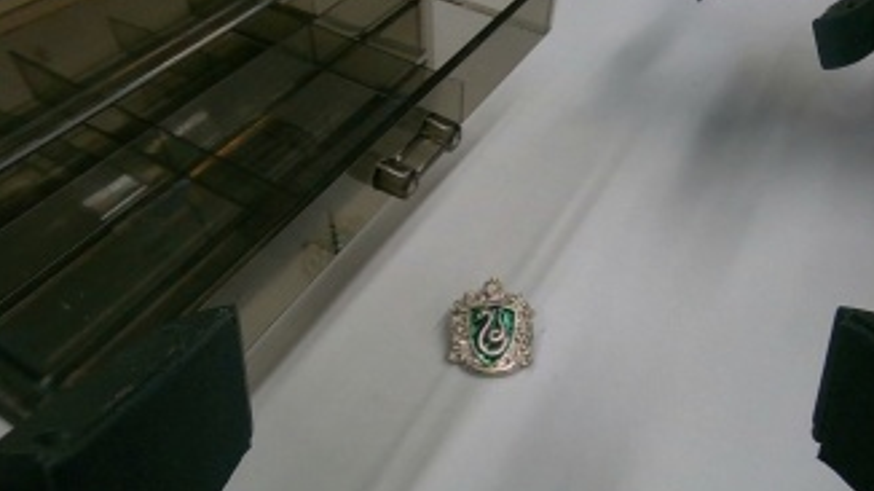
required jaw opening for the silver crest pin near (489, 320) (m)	0.032
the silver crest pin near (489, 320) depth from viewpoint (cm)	23.2
